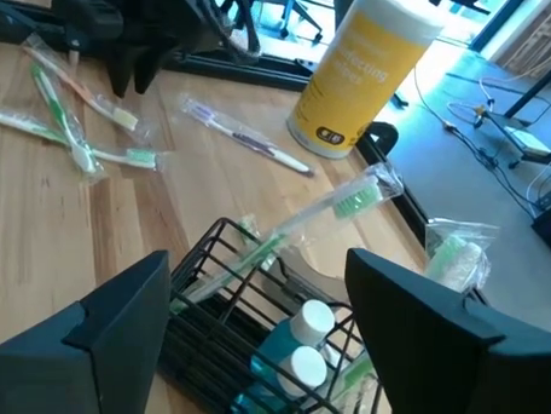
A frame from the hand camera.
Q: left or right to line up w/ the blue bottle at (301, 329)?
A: Right
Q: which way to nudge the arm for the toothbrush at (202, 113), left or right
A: Left
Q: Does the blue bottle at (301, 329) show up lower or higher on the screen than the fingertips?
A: Lower
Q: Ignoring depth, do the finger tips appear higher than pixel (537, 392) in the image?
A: Yes
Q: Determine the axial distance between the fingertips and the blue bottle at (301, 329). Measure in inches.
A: 4.0 in
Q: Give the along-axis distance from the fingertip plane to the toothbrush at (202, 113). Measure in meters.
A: 0.428 m
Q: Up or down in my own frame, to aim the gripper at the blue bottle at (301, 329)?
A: Down
